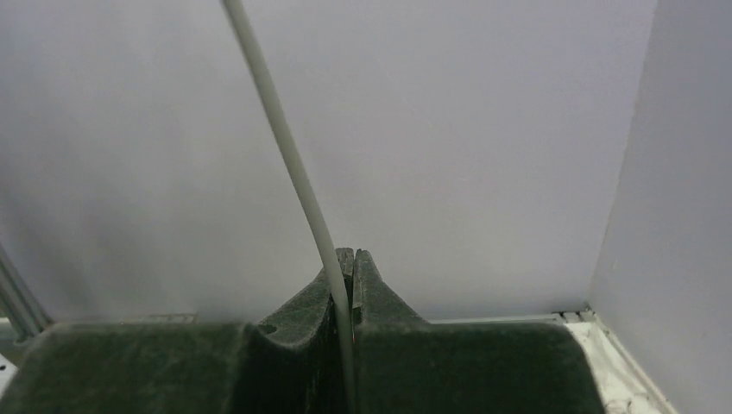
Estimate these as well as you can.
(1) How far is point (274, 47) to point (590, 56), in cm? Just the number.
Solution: 43.2
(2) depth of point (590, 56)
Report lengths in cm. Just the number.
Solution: 51.2
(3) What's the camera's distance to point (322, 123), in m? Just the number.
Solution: 0.548
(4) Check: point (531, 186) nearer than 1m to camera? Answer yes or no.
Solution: yes
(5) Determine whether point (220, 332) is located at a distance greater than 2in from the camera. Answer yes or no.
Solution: no
